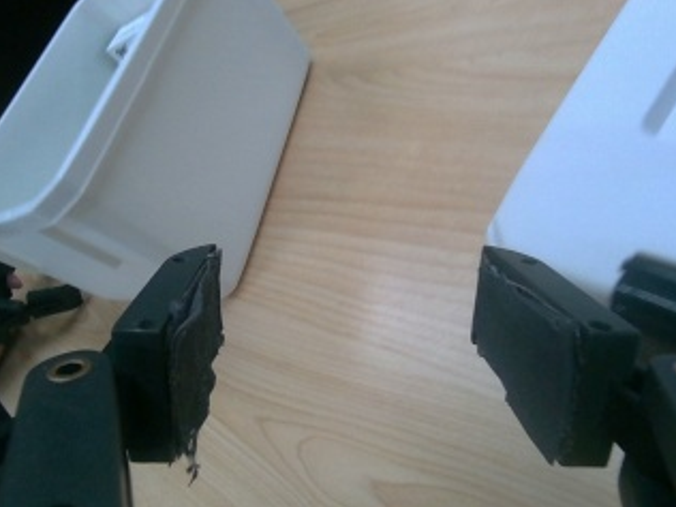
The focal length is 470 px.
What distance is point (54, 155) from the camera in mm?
343

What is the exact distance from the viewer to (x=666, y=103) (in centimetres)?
17.8

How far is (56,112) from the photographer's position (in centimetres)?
34.7

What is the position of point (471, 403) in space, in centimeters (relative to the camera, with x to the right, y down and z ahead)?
(5.3, 6.0, 18.9)

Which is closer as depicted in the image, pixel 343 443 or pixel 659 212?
pixel 659 212

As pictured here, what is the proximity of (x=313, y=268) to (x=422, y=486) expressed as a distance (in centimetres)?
12.7

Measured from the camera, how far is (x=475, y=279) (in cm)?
21.2

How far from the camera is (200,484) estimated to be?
0.785ft

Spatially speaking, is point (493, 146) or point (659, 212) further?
point (493, 146)

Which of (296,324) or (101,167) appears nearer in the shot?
(101,167)

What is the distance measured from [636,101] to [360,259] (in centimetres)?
13.7

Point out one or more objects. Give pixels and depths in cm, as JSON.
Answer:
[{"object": "bin", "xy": [142, 133], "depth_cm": 22.5}, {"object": "lid", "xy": [647, 146], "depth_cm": 17.0}]

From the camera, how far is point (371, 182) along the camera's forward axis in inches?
10.81

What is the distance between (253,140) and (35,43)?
3.472ft

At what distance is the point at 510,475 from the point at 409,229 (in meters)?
0.121

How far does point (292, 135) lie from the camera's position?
340 mm

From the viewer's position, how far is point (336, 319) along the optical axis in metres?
0.242

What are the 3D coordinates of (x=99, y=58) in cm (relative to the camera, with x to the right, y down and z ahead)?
(-20.2, -16.5, 37.7)
